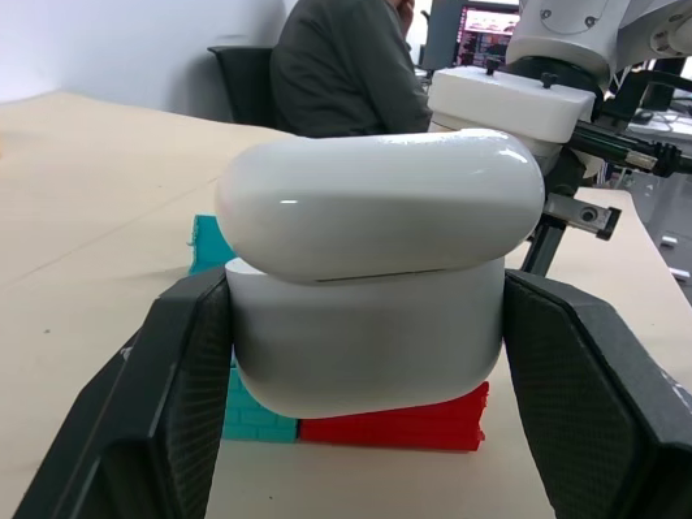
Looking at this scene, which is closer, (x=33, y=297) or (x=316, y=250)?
(x=316, y=250)

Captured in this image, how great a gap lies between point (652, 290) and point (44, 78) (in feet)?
2.639

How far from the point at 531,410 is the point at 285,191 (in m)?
0.054

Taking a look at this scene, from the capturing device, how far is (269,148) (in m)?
0.082

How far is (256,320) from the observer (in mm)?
87

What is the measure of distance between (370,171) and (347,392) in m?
0.038

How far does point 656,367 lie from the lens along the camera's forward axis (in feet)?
0.216

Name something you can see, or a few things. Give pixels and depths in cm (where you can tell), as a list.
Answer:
- lit monitor [488, 37]
- seated person [345, 63]: 98.2 cm
- pale wall [73, 5]

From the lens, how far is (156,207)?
1.379 ft

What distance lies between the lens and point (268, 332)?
8.7 cm

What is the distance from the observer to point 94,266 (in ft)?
1.054

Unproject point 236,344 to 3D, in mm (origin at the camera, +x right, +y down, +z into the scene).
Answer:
(-20, 15, 93)

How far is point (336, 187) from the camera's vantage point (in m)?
0.076

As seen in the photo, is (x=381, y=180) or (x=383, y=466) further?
(x=383, y=466)

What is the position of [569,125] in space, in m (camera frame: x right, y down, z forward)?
(0.079, -0.048, 0.183)

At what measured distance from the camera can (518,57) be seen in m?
0.218

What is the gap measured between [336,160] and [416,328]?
0.103 feet

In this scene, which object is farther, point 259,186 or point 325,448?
point 325,448
